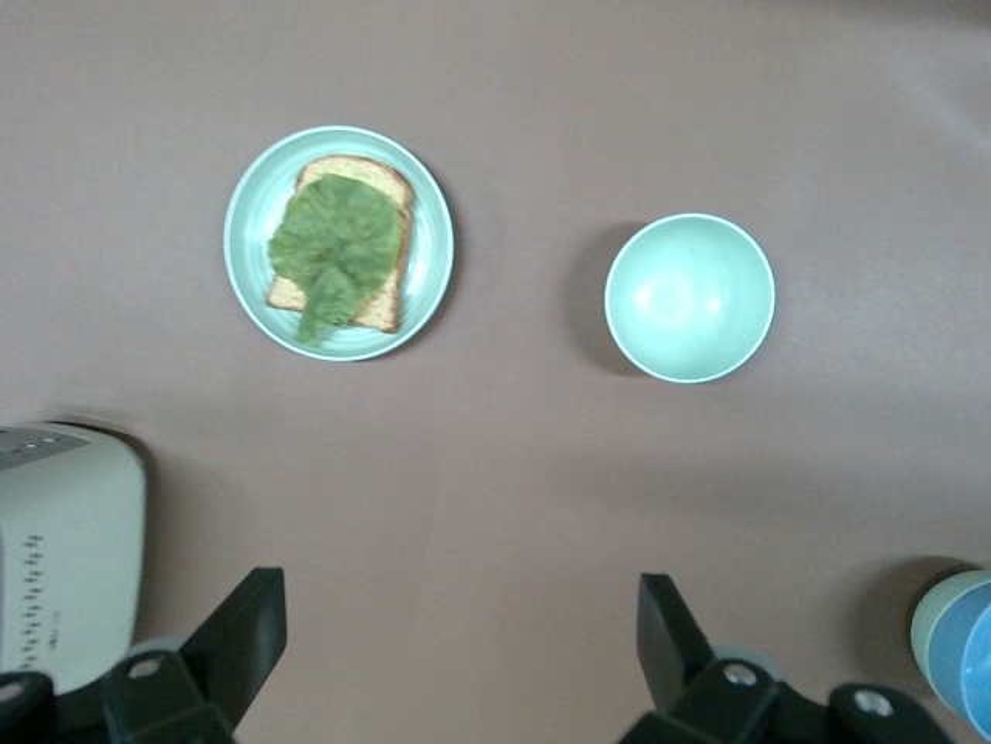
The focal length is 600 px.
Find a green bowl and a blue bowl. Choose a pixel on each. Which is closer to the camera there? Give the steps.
Green bowl: at (689, 285), depth ≈ 51.9 cm
Blue bowl: at (962, 636), depth ≈ 46.7 cm
Depths: 46.7 < 51.9
Answer: blue bowl
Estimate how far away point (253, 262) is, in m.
0.533
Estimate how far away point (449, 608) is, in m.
0.570
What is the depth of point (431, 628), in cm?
57.3
